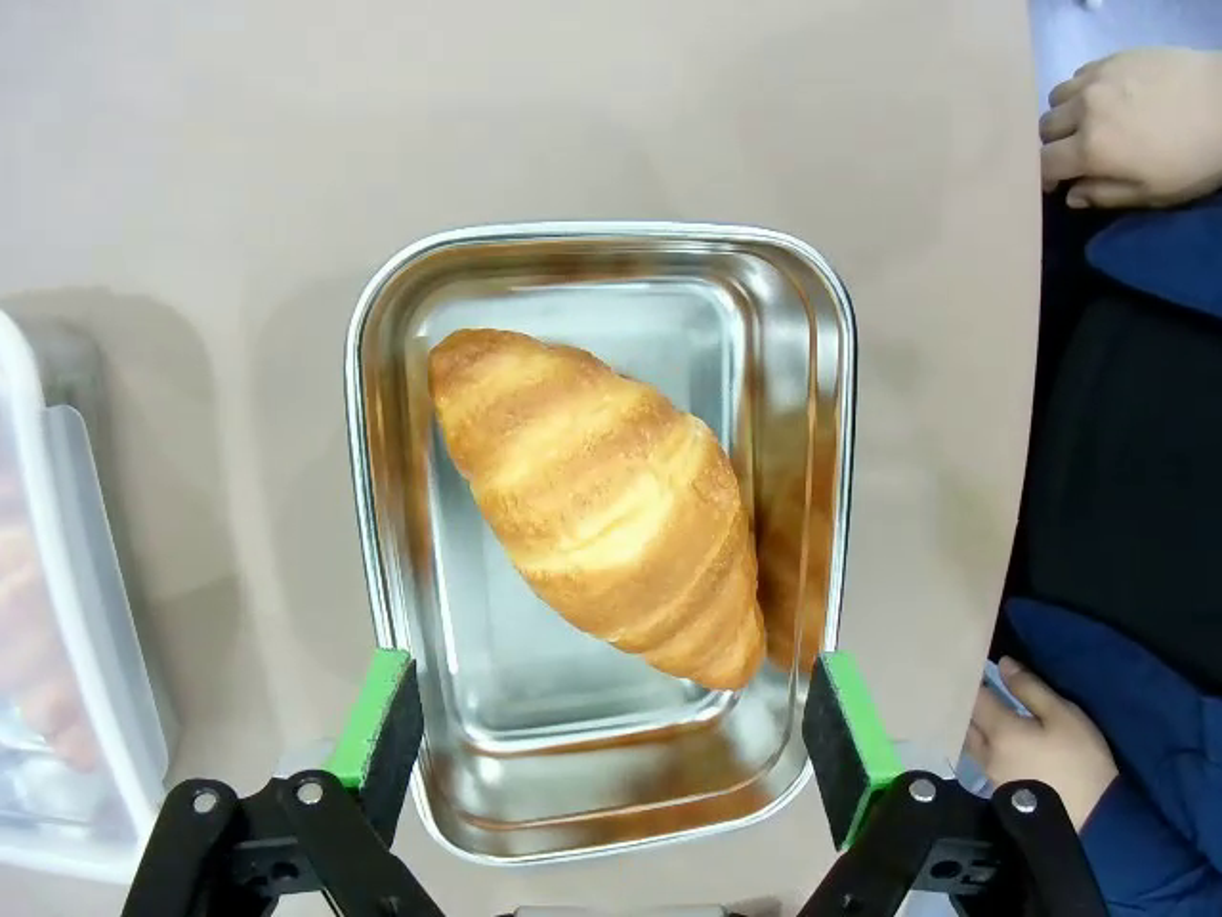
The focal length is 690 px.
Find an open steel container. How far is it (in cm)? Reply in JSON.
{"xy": [384, 575], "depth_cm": 16.5}
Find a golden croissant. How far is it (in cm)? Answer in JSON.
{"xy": [602, 505], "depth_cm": 17.7}
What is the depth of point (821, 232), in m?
0.219
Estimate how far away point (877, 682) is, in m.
0.273
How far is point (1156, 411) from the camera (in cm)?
26.1
